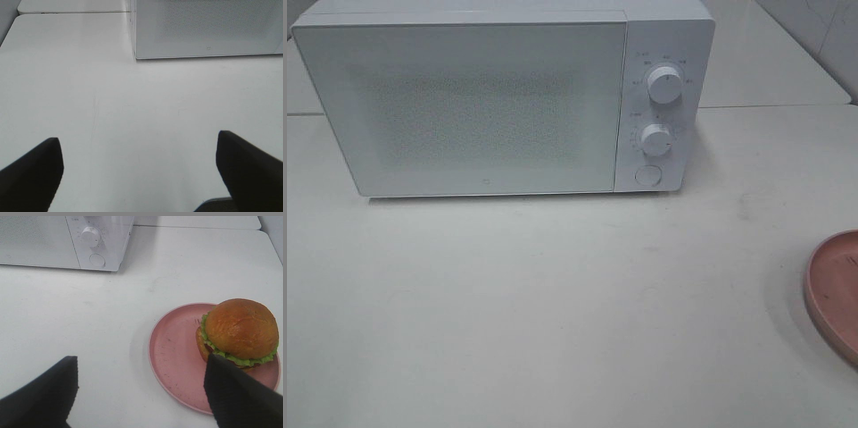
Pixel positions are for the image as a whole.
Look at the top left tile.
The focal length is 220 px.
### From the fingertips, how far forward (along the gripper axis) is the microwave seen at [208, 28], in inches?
16.2 in

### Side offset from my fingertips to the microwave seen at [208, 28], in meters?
0.158 m right

